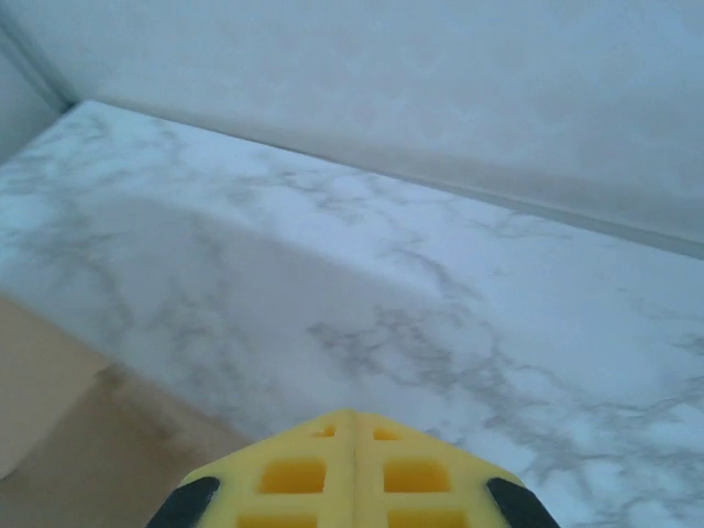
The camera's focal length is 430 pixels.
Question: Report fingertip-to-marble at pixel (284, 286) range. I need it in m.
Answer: 0.282 metres

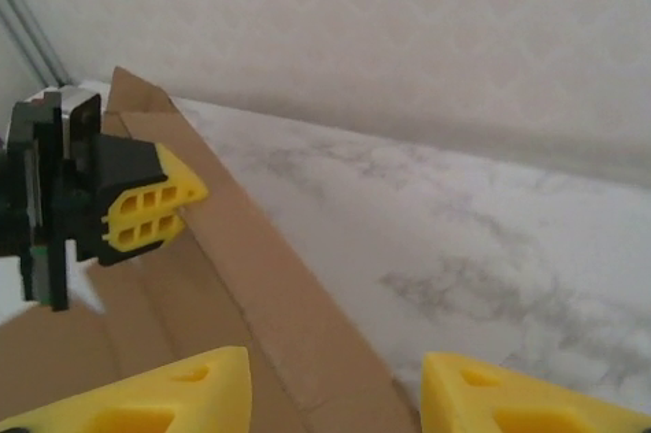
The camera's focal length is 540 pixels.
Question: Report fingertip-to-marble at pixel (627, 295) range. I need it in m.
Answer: 0.386 metres

